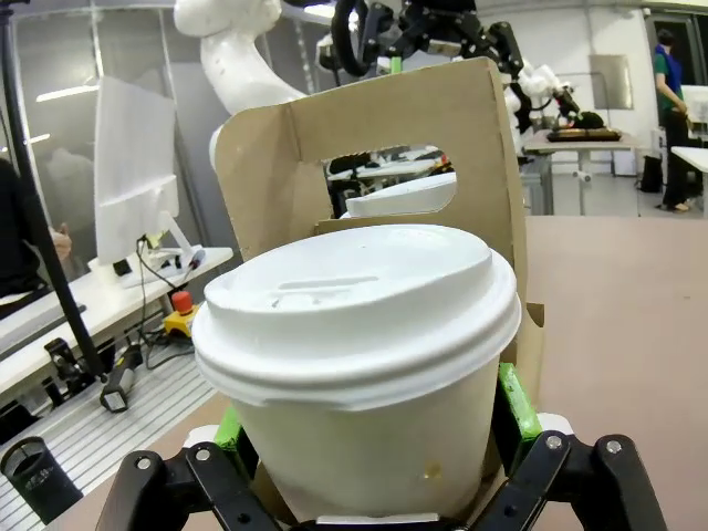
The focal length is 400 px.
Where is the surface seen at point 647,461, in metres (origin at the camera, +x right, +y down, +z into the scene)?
(0.183, 0.117, 0.183)

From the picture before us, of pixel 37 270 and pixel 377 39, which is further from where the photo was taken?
pixel 37 270

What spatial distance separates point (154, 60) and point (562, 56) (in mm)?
5309

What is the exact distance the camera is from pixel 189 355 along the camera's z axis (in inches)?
29.43

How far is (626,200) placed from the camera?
3.544 meters

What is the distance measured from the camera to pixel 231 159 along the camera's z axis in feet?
0.434

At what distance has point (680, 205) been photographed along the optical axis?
306.9 cm

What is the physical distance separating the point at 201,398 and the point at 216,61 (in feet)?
1.976

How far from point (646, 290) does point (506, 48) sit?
0.300 m

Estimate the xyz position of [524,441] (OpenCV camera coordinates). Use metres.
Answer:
(0.046, 0.045, 0.095)

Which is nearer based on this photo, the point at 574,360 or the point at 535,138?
the point at 574,360

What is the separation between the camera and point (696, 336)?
10.62 inches

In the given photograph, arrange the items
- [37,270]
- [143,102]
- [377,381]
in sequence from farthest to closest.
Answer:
[37,270]
[143,102]
[377,381]

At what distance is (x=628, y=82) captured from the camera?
440.2 centimetres

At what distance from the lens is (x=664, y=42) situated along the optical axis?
8.562 ft

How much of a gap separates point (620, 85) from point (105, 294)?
20.981 feet

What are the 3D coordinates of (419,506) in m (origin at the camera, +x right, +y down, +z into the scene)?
(0.017, 0.060, 0.091)

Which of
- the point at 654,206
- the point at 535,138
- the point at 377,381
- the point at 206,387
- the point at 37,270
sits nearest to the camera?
the point at 377,381

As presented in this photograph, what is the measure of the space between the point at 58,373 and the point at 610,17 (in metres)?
6.765

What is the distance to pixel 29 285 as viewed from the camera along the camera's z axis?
114.3 centimetres

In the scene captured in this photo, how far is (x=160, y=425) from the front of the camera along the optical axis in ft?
1.804

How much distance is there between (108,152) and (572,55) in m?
6.176

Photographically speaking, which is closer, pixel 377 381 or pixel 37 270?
pixel 377 381
